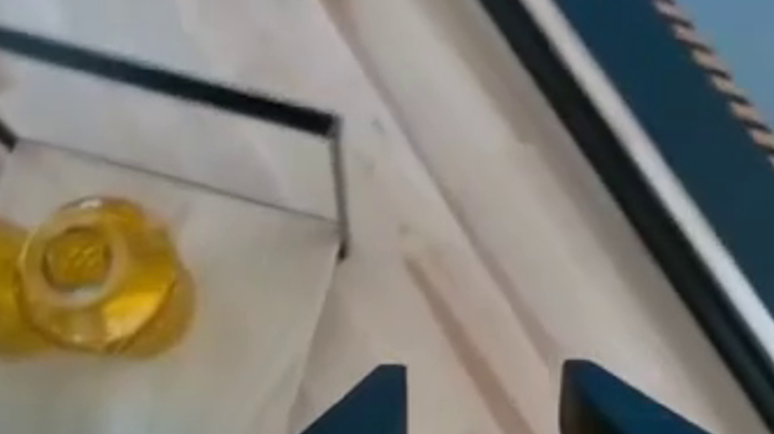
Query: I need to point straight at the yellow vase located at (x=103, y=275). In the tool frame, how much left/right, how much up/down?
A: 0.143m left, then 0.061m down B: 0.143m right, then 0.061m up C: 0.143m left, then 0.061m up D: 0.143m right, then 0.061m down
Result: A
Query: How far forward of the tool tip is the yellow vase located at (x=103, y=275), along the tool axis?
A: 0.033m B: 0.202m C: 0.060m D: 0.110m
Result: B
